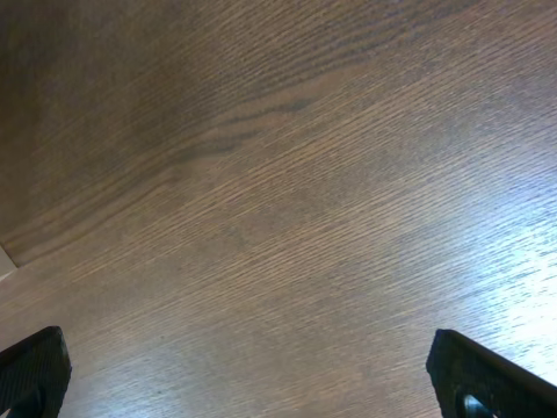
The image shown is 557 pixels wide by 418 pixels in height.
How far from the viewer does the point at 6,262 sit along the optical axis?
27.6cm

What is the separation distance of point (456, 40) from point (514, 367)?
0.630 feet

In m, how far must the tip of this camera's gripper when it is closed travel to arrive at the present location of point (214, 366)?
0.201

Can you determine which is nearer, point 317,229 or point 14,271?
point 317,229

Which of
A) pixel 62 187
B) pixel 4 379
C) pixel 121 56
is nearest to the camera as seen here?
pixel 4 379

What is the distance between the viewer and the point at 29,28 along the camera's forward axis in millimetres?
237

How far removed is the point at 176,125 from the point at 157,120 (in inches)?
0.55

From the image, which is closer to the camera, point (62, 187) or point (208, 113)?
point (208, 113)

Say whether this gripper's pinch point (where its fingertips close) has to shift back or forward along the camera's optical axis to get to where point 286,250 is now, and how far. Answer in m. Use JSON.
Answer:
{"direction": "forward", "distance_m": 0.154}

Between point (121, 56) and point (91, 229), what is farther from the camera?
point (91, 229)

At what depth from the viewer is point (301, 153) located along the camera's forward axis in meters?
0.235

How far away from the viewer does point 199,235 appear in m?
0.254

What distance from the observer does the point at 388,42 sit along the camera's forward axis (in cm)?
21.7

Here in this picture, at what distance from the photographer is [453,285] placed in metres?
0.241

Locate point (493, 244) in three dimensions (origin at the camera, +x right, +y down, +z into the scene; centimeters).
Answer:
(12.8, 2.1, 23.4)

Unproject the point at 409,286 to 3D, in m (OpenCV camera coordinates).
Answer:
(0.082, 0.049, 0.245)

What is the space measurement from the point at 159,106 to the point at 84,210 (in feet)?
0.311

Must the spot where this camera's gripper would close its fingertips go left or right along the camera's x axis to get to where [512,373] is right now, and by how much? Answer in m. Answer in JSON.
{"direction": "right", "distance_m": 0.050}

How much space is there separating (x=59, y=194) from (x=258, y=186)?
146mm

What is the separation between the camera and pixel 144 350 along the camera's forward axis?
0.913 feet

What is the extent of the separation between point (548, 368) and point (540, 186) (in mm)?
116

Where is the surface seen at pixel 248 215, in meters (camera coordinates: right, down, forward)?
(-0.020, 0.004, 0.247)

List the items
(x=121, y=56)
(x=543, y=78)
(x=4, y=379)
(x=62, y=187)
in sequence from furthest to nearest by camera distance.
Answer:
(x=62, y=187), (x=121, y=56), (x=543, y=78), (x=4, y=379)

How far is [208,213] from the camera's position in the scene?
0.250m

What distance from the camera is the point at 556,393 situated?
0.067 m

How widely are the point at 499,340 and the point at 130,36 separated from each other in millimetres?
302

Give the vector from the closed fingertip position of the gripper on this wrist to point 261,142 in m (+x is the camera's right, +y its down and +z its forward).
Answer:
(-0.004, -0.076, 0.141)
